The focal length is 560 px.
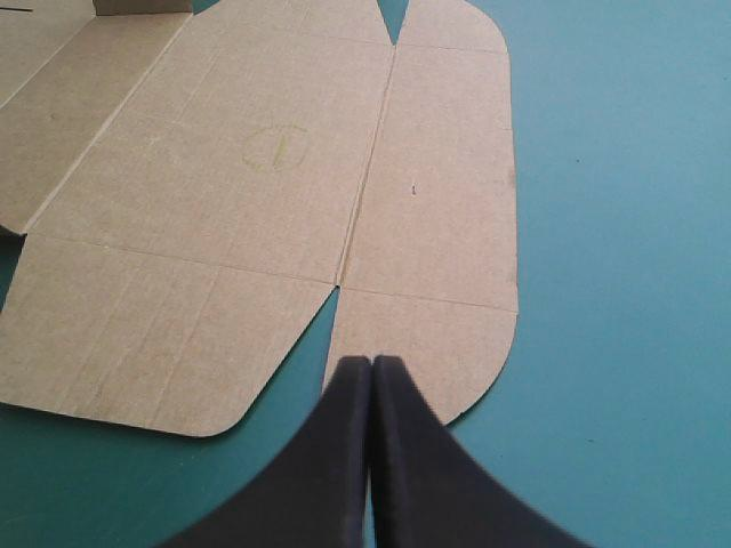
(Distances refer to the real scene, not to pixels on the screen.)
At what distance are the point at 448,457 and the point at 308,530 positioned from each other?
0.087 ft

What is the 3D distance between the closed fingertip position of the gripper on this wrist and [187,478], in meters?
0.160

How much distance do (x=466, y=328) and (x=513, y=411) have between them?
4.9 centimetres

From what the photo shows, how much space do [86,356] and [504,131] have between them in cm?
30.7

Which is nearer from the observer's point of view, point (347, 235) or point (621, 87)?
point (347, 235)

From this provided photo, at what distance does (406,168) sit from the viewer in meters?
0.384

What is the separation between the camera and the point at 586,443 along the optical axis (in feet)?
0.850

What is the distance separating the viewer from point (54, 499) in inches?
9.36

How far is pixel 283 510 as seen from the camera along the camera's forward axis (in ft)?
0.216

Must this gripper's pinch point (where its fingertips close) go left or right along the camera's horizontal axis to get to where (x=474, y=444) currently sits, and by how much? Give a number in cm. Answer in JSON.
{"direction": "right", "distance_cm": 4.9}

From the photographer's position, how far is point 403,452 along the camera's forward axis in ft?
0.267

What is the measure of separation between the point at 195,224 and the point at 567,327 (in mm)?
221

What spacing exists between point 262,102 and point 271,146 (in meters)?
0.055

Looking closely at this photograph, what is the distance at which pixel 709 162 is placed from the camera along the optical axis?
0.396m

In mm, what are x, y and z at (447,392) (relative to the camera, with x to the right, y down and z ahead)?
(40, 70, 273)

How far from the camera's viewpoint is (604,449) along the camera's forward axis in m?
0.258

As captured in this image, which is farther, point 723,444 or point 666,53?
point 666,53

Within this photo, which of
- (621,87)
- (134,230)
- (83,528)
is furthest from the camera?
(621,87)

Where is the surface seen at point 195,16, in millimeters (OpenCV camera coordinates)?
(-153, -210, 517)

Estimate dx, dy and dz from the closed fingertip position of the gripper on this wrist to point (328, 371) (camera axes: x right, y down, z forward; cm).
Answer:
(-1.9, 2.9, 15.7)

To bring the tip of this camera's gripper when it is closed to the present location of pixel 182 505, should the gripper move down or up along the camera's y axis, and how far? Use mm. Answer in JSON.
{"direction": "down", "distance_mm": 76}

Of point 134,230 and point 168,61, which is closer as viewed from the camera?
point 134,230

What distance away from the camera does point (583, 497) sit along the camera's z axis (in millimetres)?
243

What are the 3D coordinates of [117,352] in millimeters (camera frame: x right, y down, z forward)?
(-123, 52, 283)

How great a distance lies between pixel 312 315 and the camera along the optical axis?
0.301m

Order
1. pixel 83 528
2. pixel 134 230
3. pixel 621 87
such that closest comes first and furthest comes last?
1. pixel 83 528
2. pixel 134 230
3. pixel 621 87

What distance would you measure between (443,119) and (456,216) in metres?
0.103
